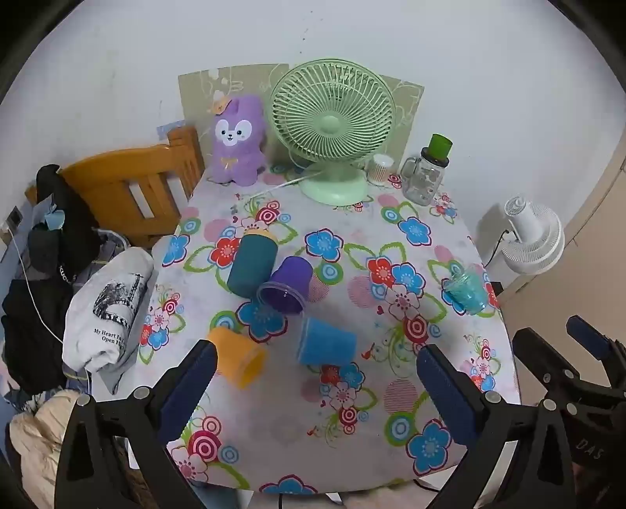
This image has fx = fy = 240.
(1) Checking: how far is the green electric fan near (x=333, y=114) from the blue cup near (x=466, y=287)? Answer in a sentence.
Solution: distance from the green electric fan near (x=333, y=114) to the blue cup near (x=466, y=287) is roughly 14.9 in
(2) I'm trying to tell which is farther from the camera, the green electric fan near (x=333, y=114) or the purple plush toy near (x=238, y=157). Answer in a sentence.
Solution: Of the green electric fan near (x=333, y=114) and the purple plush toy near (x=238, y=157), the more distant from the viewpoint is the purple plush toy.
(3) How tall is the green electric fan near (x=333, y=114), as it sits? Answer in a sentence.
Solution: In this pose, the height of the green electric fan near (x=333, y=114) is 12.3 in.
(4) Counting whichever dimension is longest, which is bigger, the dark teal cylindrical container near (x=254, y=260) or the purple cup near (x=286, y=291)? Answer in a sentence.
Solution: Measured along its longest side, the larger of the dark teal cylindrical container near (x=254, y=260) and the purple cup near (x=286, y=291) is the dark teal cylindrical container.
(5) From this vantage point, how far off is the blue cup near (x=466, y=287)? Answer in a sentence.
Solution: Measured from the camera, the blue cup near (x=466, y=287) is 14.9 in away.
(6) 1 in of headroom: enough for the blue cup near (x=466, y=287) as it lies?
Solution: No
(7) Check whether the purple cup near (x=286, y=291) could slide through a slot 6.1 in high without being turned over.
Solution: Yes
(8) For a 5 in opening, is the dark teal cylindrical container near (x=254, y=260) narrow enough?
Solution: Yes
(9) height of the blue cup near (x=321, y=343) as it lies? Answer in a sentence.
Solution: The blue cup near (x=321, y=343) rises 2.8 in from the work surface.
